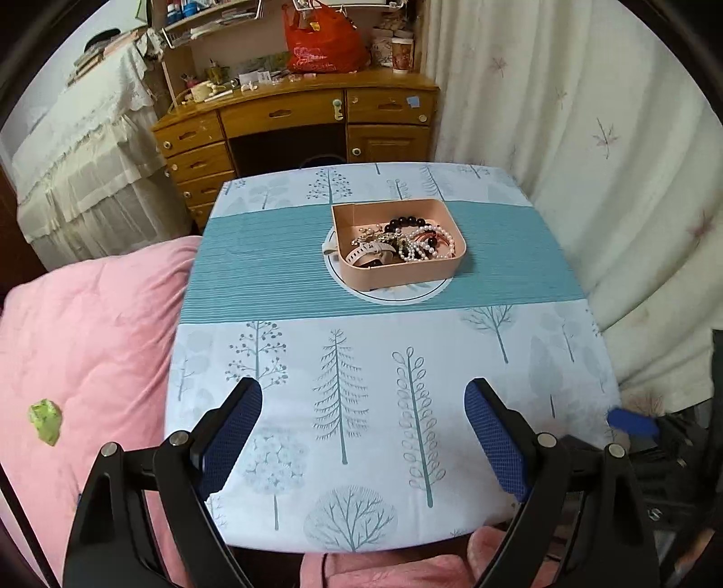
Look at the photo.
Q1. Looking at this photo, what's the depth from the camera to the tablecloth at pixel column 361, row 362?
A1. 0.326 meters

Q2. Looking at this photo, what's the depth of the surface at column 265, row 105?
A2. 0.799 meters

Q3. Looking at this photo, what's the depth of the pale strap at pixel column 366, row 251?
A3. 0.338 meters

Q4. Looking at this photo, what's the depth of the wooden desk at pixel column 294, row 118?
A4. 0.865 meters

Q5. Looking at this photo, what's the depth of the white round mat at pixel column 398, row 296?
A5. 0.371 meters

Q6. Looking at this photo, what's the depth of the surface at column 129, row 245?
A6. 1.131 meters

